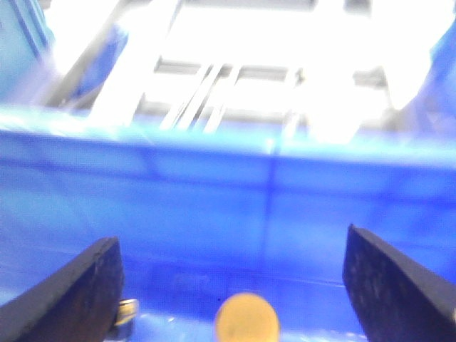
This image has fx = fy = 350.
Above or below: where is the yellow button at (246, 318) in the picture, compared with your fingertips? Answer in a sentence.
The yellow button at (246, 318) appears below the fingertips in the picture.
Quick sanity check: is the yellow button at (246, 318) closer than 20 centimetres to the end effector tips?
yes
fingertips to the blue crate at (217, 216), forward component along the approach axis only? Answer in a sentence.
For the fingertips to be even with the blue crate at (217, 216), the arm must advance 13.2 centimetres.
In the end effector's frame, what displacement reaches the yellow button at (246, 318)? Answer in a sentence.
The fingertips will meet the yellow button at (246, 318) after a gripper-frame move of 1.0 centimetres right, 10.5 centimetres down and 8.2 centimetres forward.
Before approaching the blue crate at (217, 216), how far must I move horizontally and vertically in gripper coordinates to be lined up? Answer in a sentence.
The alignment correction needed for the blue crate at (217, 216) in gripper coordinates is 1.0 centimetres left and 5.8 centimetres down.
